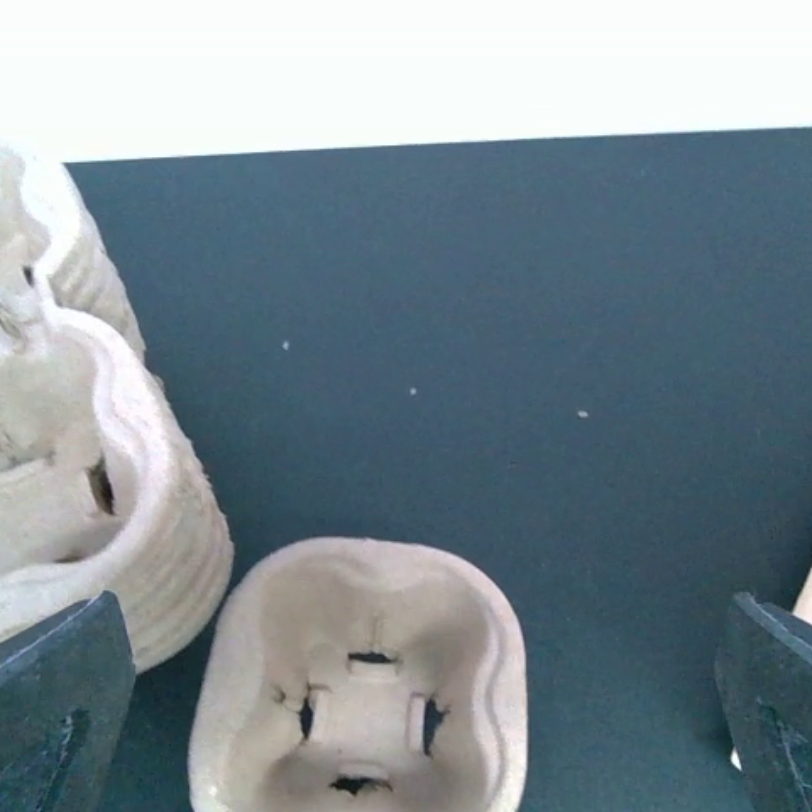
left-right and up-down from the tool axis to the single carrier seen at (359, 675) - 2.6 cm to the left; 13.1 cm down.
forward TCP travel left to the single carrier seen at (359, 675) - 11.4 cm.
